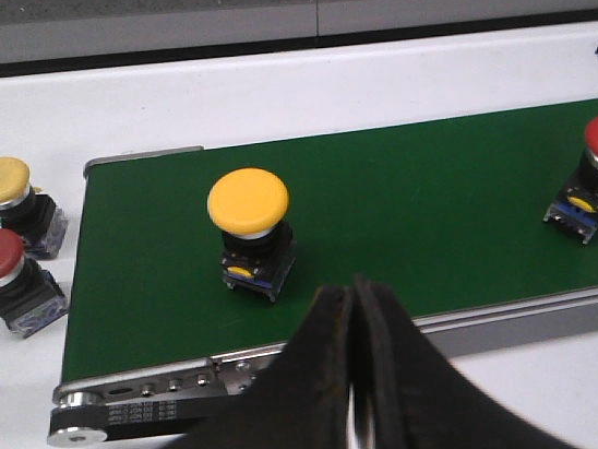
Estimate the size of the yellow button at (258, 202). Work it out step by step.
Actual span ≈ 3.8 cm
Endpoints: (207, 202), (288, 202)
Apparent span = 288 − 207 = 81 px
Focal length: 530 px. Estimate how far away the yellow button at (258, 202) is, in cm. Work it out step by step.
Depth = focal length × actual span ÷ apparent span = 530 × 3.8 ÷ 81 = 24.9 cm
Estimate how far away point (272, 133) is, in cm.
47.4
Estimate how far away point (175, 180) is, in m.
0.35
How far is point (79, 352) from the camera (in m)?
0.28
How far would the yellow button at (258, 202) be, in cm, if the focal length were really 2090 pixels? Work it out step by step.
Depth = focal length × actual span ÷ apparent span = 2090 × 3.8 ÷ 81 = 98.0 cm
